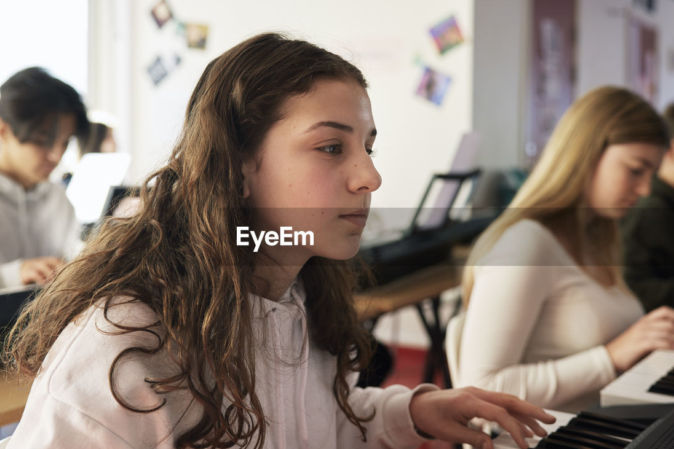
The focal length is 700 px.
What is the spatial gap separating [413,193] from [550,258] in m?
2.12

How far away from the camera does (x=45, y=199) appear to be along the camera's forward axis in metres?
2.26

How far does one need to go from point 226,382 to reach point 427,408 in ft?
1.15

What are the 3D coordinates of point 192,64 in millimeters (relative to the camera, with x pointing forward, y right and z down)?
(4219, -874, -968)

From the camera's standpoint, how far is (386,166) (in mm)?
1336

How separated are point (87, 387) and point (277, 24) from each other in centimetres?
315

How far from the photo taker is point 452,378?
1.35 meters

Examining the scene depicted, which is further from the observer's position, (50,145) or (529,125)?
(529,125)

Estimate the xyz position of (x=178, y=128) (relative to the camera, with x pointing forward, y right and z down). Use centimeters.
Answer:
(82, -19, -11)

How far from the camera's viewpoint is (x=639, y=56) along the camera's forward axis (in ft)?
16.7

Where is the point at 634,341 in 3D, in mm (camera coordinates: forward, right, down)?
(1297, 555, 219)

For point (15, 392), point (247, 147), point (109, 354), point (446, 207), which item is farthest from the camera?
point (446, 207)

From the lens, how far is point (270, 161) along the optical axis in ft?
2.47

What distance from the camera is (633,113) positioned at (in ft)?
4.71

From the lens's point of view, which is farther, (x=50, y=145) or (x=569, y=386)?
(x=50, y=145)

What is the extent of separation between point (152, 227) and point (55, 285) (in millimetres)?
123

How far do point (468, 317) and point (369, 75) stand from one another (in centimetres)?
49

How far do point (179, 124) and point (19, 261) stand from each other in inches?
43.9

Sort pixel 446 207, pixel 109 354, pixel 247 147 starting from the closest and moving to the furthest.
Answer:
pixel 109 354, pixel 247 147, pixel 446 207

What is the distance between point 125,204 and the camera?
0.87 m

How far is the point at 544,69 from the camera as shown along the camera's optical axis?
3965mm

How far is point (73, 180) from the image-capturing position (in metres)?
2.42

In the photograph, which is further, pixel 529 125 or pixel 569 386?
pixel 529 125
